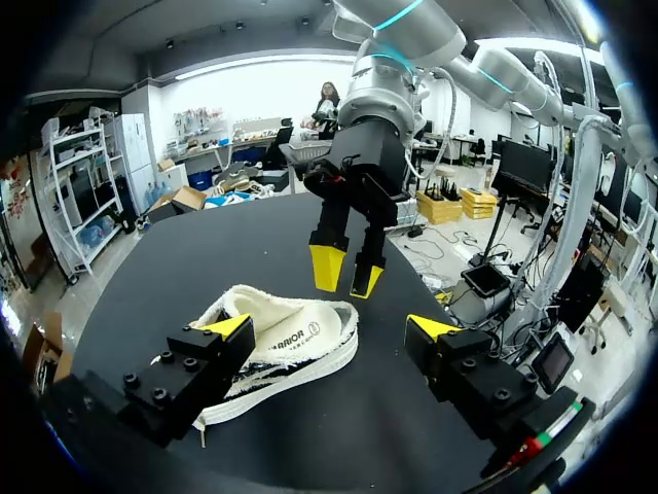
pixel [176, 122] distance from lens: 3.31 m
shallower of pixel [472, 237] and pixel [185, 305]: pixel [185, 305]
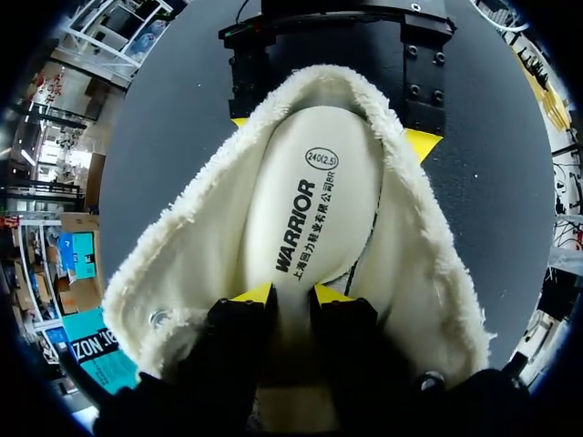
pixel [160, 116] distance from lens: 0.17 m
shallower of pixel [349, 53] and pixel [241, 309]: pixel [241, 309]
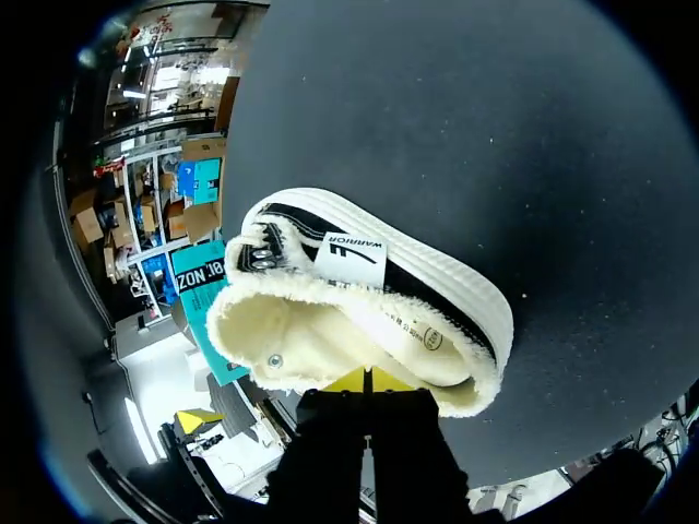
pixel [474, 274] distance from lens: 0.11 m
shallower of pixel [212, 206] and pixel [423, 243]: pixel [423, 243]
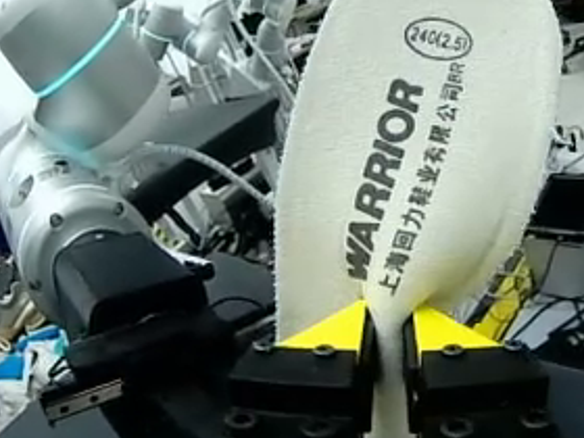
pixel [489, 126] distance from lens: 0.10 m
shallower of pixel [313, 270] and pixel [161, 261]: pixel [313, 270]
